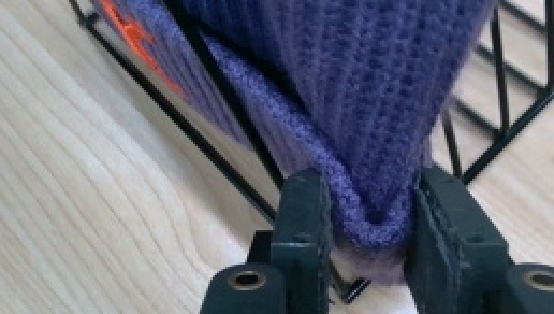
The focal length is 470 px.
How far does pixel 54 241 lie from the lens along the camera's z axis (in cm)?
19.6

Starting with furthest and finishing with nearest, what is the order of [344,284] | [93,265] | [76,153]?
1. [76,153]
2. [93,265]
3. [344,284]

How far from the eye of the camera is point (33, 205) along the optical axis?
20.5cm

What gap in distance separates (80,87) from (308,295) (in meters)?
0.20

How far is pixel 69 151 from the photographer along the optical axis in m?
0.22

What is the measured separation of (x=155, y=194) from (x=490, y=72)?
0.517ft

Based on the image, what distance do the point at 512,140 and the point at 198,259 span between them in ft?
0.45

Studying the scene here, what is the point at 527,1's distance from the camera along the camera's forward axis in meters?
0.22

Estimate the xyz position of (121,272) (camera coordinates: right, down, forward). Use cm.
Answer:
(-6.0, 4.5, 18.6)

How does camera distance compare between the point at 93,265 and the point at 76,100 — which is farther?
the point at 76,100

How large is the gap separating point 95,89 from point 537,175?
20.1cm

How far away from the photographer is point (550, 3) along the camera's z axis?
17.0cm

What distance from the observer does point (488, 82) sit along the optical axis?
7.99 inches

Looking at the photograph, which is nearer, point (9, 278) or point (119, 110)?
point (9, 278)

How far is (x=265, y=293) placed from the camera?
0.06m

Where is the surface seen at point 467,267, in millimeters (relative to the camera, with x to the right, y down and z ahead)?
(28, 16, 66)

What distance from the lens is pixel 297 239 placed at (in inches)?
2.78
